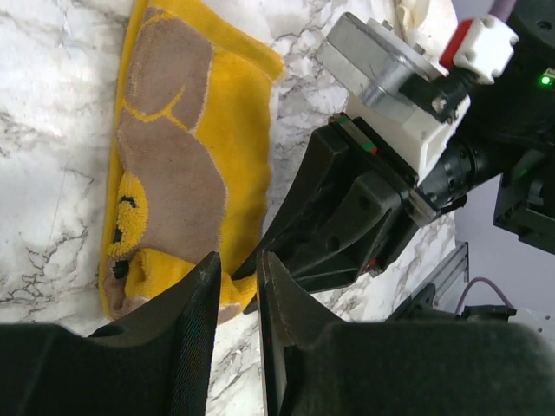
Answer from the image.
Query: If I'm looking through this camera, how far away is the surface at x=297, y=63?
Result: roughly 33.5 centimeters
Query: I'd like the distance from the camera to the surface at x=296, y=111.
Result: roughly 33.7 centimeters
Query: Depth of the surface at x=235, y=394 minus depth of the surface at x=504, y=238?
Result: roughly -46.8 centimeters
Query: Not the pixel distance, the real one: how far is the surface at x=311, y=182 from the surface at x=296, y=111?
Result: roughly 14.3 centimeters
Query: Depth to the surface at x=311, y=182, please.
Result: roughly 21.3 centimeters
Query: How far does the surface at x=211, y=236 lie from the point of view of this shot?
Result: roughly 24.5 centimeters
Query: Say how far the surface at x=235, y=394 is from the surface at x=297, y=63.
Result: roughly 28.3 centimeters
